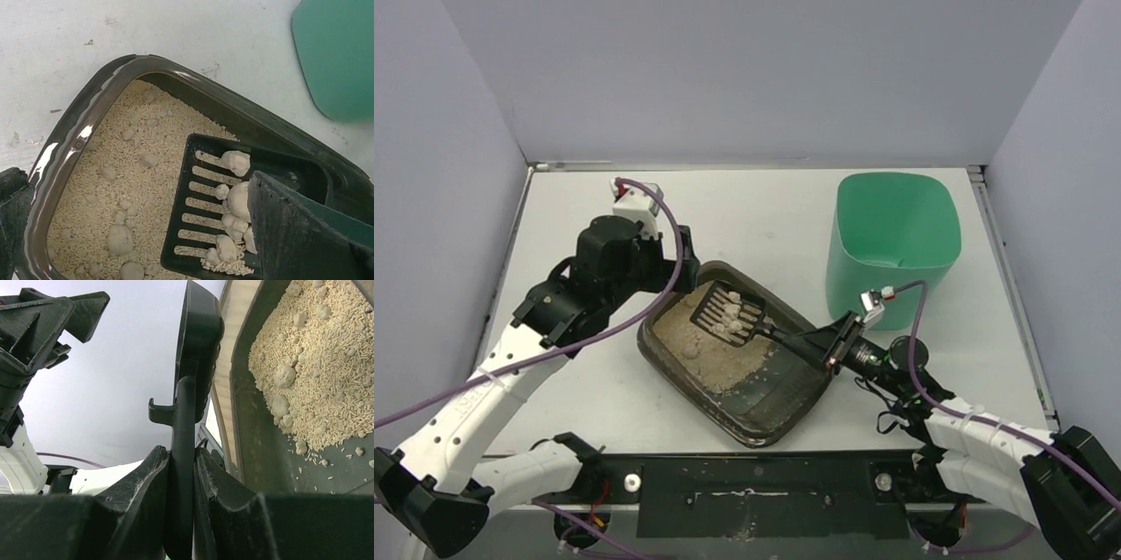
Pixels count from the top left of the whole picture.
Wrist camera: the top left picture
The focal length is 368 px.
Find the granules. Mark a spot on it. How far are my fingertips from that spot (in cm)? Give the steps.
Where the fingertips would meet: at (135, 176), depth ≈ 14.9 cm
Granules: at (117, 240), depth ≈ 37.4 cm
Ahead = object depth - fingertip depth = 37.4 - 14.9 = 22.5 cm
Right of the fingertips ≈ -2.7 cm
Down from the fingertips ≈ 9.1 cm
Distance = √(ahead² + right² + down²) = √(22.5² + (-2.7)² + 9.1²) = 24.4 cm
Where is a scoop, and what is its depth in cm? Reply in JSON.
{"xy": [205, 211], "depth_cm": 25.9}
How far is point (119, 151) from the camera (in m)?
0.40
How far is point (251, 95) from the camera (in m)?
0.46
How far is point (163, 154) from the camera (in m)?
0.41
